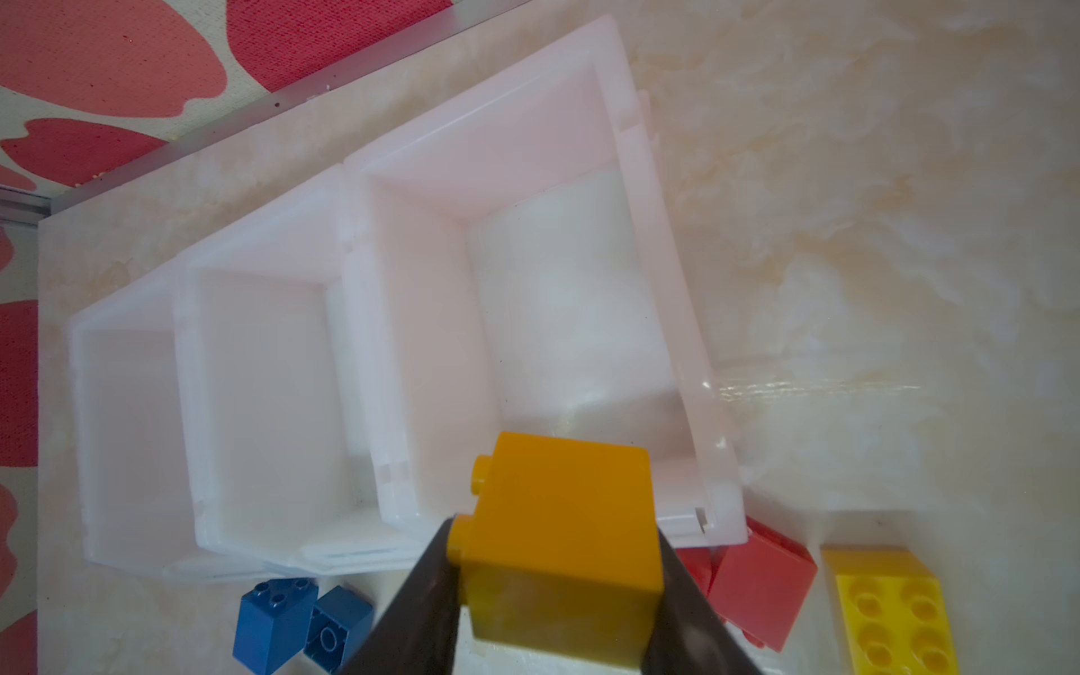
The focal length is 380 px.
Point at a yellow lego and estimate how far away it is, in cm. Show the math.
Pixel: (553, 552)
Edge pixels: (453, 523), (661, 562)
Size in the image = √((661 − 453)² + (562 − 523)²) = 212 px
True size ≈ 4.1 cm
Distance from the camera = focal length × true size / size in the image = 380 × 4.1 / 212 = 7.3 cm
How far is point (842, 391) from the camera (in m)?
0.163
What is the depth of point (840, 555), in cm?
15.9
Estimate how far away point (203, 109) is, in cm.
32.1
